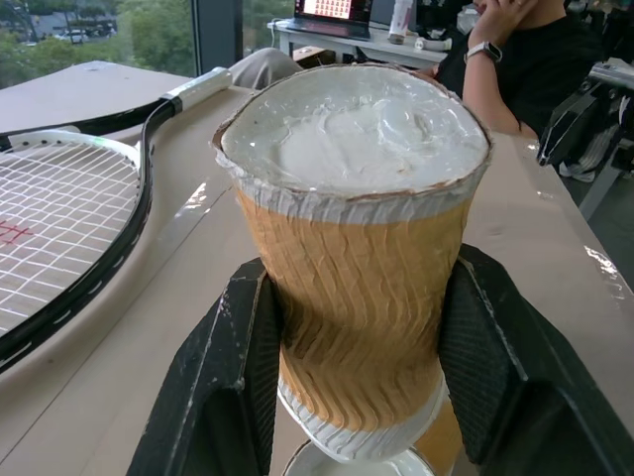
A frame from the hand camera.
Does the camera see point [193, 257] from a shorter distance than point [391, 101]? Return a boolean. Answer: false
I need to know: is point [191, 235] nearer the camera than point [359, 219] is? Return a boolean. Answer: false
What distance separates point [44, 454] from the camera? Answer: 18.4 cm
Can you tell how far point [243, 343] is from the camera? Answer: 6.5 cm
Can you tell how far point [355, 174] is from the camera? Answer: 7.0 cm
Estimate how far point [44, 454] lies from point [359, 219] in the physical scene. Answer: 21.0 cm
